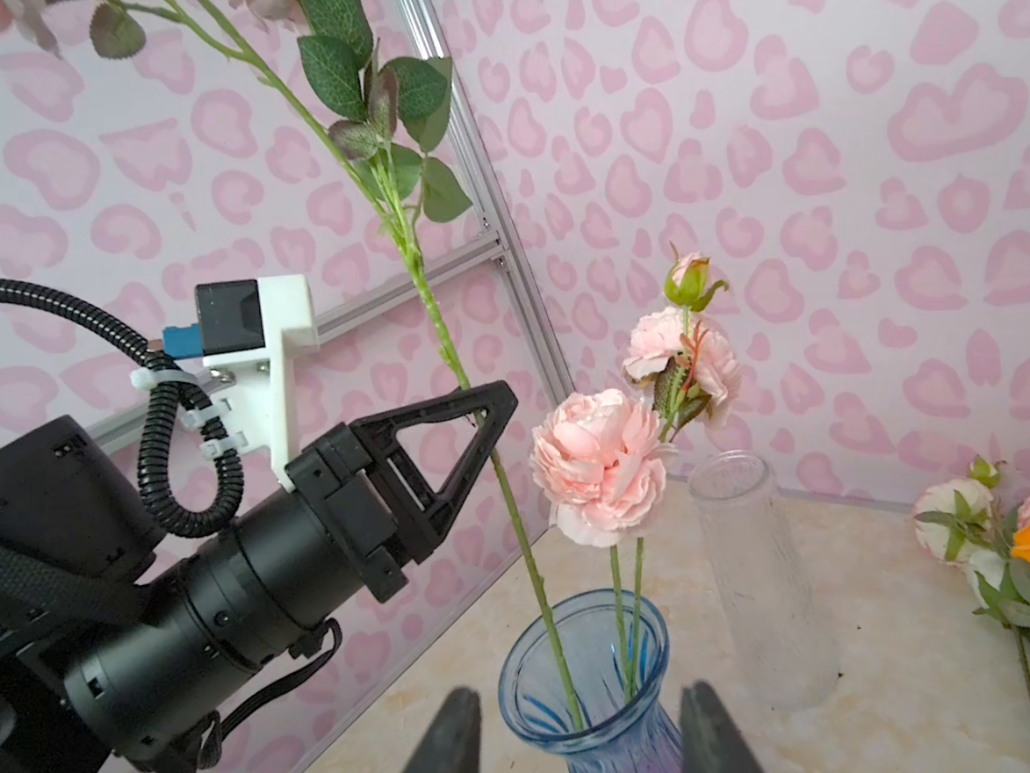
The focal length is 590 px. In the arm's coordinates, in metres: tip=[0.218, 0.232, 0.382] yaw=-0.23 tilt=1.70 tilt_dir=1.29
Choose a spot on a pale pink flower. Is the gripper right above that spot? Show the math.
Pale pink flower: pixel (601, 472)
Spot straight below the gripper: below the picture
Error right in the picture ~ -0.004 m
Error up in the picture ~ 0.179 m
Picture right, in the arm's axes = (cos(yaw), sin(yaw)) = (cos(-0.23), sin(-0.23)) = (0.974, -0.228)
Picture up, in the arm's axes = (-sin(yaw), cos(yaw)) = (0.228, 0.974)
Move = error right * picture right + error up * picture up = -0.004 * (0.974, -0.228) + 0.179 * (0.228, 0.974) = (0.037, 0.175) m
Target = tip + move = (0.218, 0.232) + (0.037, 0.175) = (0.255, 0.407) m
Distance to move = sqrt(0.037**2 + 0.175**2) = 0.179 m
Lined up (within 0.02 m)? 0.179 >= 0.02, so no
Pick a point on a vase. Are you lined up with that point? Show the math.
Vase: pixel (776, 617)
Spot straight below the gripper: below the picture
Error right in the picture ~ 0.067 m
Error up in the picture ~ 0.314 m
Picture right, in the arm's axes = (cos(yaw), sin(yaw)) = (cos(-0.23), sin(-0.23)) = (0.974, -0.228)
Picture up, in the arm's axes = (-sin(yaw), cos(yaw)) = (0.228, 0.974)
Move = error right * picture right + error up * picture up = 0.067 * (0.974, -0.228) + 0.314 * (0.228, 0.974) = (0.137, 0.291) m
Target = tip + move = (0.218, 0.232) + (0.137, 0.291) = (0.355, 0.523) m
Distance to move = sqrt(0.137**2 + 0.291**2) = 0.322 m
Lined up (within 0.02 m)? 0.322 >= 0.02, so no
